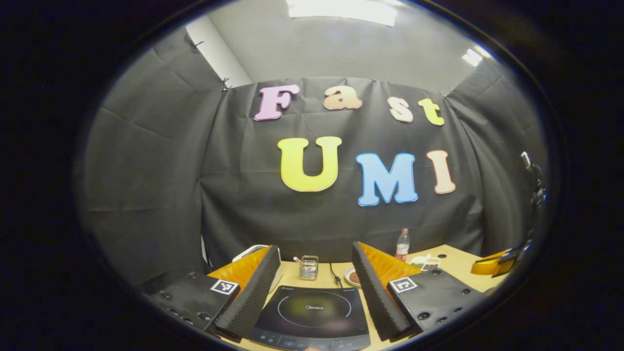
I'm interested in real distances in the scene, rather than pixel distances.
- range point <387, 150> to point <225, 271>: 0.953 meters.
- point <377, 106> z distance from camera: 0.920 meters.
- point <225, 271> camera depth: 0.085 meters.
